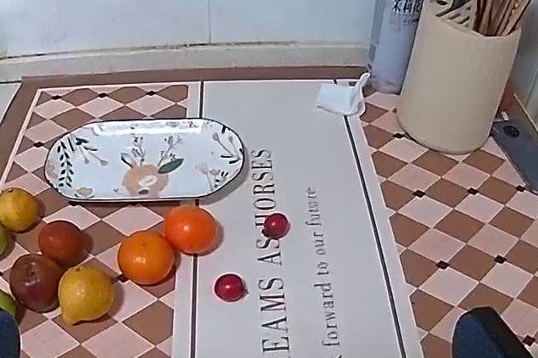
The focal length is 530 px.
Prompt: So in this shot, is the plate at <146, 158> right or left of the utensil holder at <457, 81>? Format: JSON
Response: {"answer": "left"}

Prompt: Considering only the image's vertical axis, to reach the plate at <146, 158>, which way does the utensil holder at <457, 81> need to move? Format: JSON
Response: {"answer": "down"}

